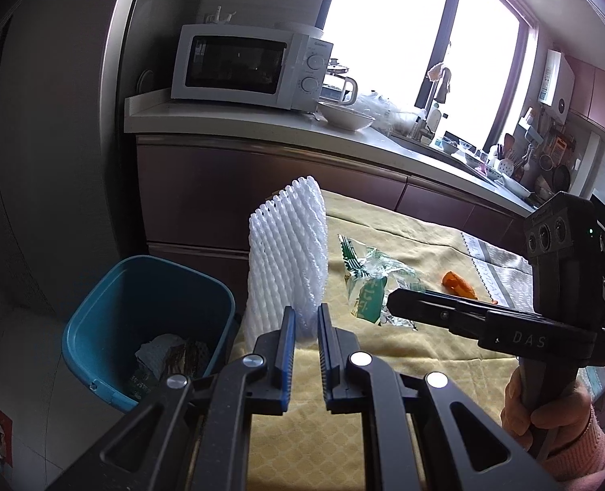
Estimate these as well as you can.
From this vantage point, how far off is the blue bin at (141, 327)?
0.331 m.

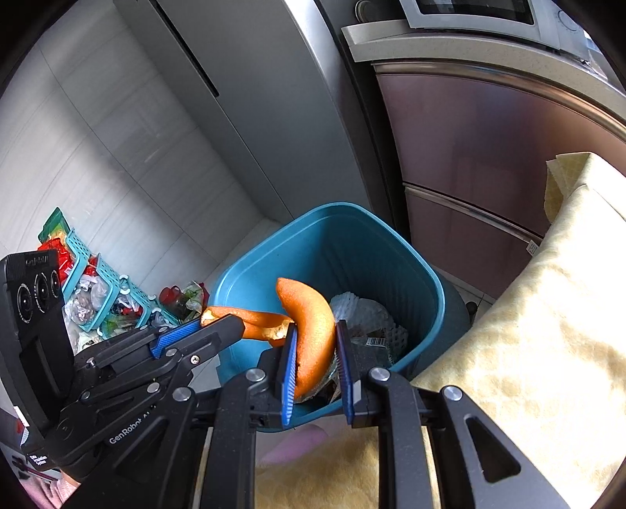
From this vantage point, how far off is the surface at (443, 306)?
0.152 m.

